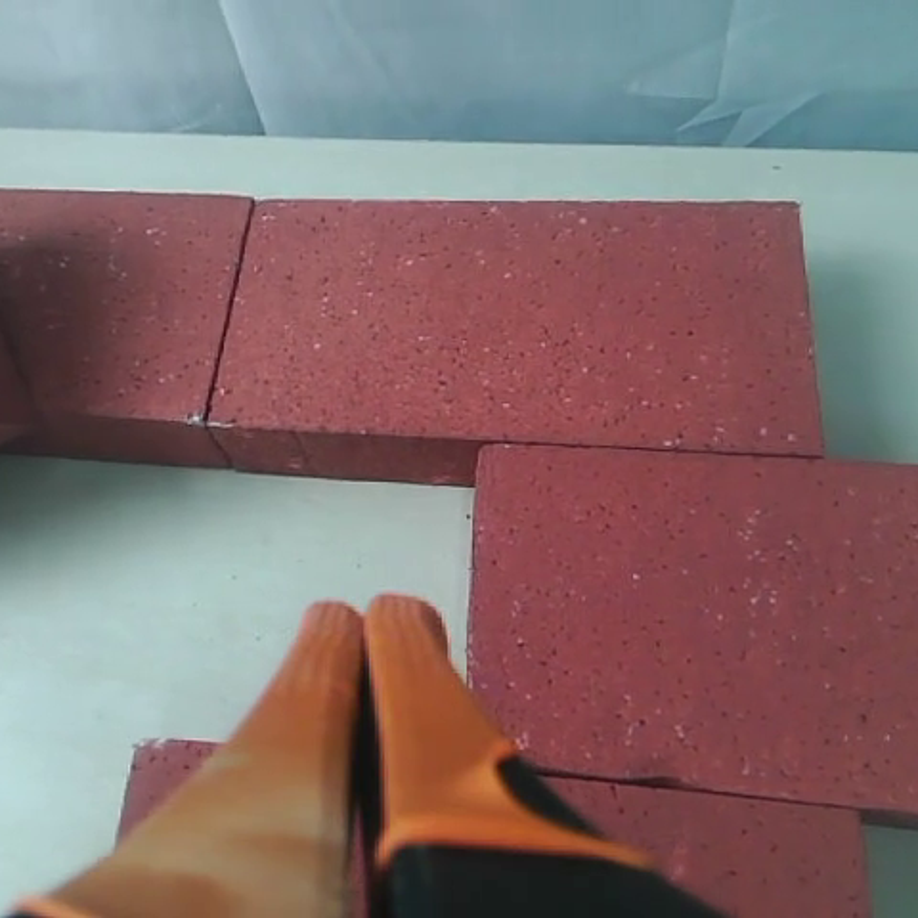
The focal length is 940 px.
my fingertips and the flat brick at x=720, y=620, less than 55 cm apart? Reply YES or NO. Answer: YES
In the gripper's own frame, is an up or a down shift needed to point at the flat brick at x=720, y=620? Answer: down
